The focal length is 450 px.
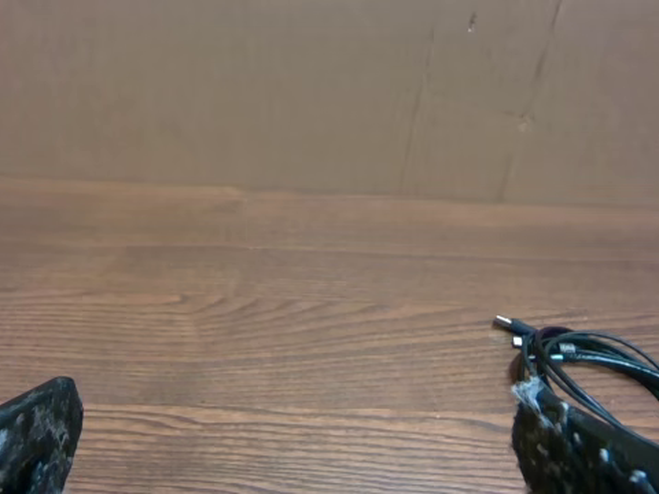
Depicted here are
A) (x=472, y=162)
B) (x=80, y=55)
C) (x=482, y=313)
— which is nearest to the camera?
(x=482, y=313)

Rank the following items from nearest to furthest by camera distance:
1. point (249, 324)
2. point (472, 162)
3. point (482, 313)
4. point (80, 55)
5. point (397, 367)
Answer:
point (397, 367) < point (249, 324) < point (482, 313) < point (80, 55) < point (472, 162)

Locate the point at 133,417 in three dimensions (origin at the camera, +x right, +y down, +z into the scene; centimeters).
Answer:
(-12.5, 10.9, 27.7)

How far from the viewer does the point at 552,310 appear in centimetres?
42.5

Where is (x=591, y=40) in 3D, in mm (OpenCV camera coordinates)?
(313, -248, 550)

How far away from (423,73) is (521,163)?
0.624ft

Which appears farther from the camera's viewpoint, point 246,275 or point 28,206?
point 28,206

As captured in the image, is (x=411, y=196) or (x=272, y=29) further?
(x=411, y=196)

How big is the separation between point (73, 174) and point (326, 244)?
0.358 m

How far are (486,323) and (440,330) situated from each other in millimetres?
46

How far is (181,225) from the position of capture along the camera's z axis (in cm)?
50.1

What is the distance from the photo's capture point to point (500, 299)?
1.417 ft

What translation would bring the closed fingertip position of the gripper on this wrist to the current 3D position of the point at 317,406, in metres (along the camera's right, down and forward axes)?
(-0.002, 0.074, 0.207)

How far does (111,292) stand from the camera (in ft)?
1.255

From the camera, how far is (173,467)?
252 mm

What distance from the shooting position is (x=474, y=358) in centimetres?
35.8

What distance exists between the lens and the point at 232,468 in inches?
10.06

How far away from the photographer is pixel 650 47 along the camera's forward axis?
1.842 feet

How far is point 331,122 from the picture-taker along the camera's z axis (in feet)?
1.872

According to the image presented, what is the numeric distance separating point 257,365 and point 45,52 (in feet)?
1.481

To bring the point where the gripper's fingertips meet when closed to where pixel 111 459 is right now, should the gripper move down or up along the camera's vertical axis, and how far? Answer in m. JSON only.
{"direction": "down", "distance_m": 0.090}

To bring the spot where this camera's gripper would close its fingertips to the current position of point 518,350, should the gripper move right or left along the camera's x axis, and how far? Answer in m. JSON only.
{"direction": "right", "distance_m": 0.160}

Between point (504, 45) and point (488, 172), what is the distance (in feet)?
0.525

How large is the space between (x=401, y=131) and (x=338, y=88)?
0.100 metres

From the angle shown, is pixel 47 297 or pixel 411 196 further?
pixel 411 196

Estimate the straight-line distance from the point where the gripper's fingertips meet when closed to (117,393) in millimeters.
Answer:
248

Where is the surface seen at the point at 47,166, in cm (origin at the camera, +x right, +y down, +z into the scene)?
(-37.2, -10.6, 56.4)
